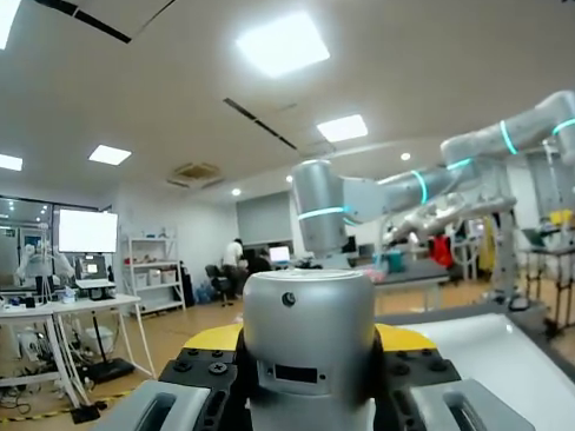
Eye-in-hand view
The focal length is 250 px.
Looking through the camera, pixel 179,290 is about 15 feet away.
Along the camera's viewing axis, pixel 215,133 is 10 feet out.
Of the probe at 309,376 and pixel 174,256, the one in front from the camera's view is the probe at 309,376.
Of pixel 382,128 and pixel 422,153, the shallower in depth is pixel 382,128.
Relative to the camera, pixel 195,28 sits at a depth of 5 feet.
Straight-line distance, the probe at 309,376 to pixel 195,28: 7 feet.
